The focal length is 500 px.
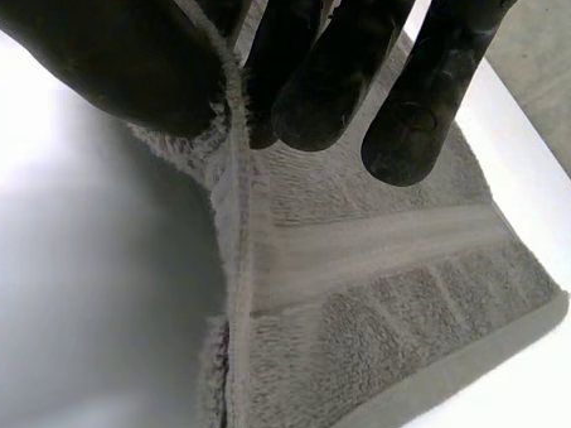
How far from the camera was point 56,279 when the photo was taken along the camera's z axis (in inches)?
6.71

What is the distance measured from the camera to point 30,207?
0.577 ft

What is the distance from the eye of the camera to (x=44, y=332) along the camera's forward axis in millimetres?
161

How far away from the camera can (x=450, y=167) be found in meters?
0.397

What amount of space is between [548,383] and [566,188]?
316 millimetres

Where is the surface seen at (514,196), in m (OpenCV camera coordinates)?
(0.208, -0.017, 0.468)

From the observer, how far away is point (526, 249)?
415 millimetres

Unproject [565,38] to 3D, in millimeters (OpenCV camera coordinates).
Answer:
(333, -210, 606)

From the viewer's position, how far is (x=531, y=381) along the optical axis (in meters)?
0.328

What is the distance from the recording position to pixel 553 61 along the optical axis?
2.024 feet

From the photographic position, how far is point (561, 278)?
1.447ft

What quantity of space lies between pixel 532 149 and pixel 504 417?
378 mm

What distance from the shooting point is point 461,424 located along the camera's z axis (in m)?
0.263

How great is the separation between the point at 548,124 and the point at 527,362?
0.398 meters

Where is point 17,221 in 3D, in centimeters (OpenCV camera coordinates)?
(-9.6, 0.3, 17.1)
